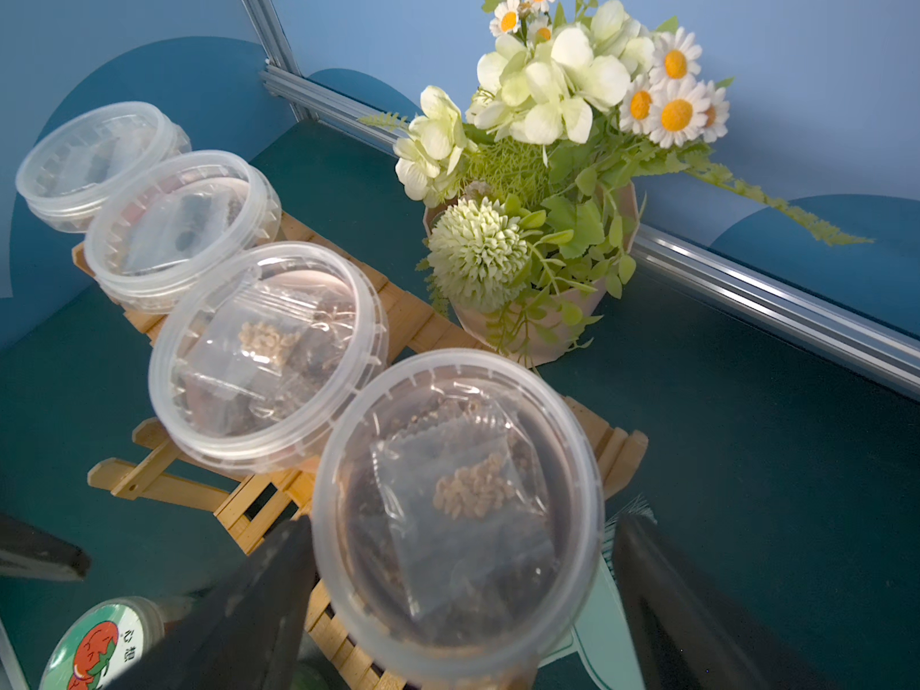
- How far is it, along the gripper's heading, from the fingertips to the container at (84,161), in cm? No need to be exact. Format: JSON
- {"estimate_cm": 13}
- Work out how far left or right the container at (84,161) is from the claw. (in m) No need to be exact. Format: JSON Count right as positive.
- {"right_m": -0.18}
